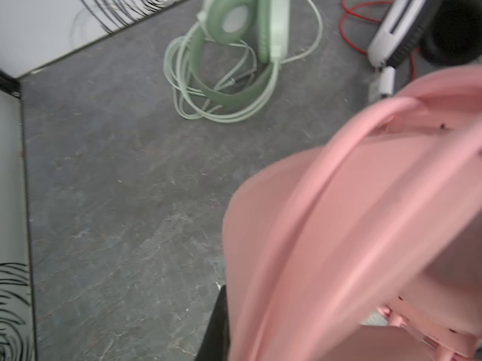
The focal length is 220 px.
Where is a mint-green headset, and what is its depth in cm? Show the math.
Position in the image: (239, 4)
Opposite edges: (197, 14), (276, 84)
Apparent size = √((276 - 197)² + (84 - 14)²) = 106 px
Physical size ≈ 18.0 cm
Distance from the camera = focal length · physical size / apparent size = 220 · 18.0 / 106 = 37.4 cm
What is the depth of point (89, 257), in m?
0.382
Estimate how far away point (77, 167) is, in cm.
42.8
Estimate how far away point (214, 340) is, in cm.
6.0
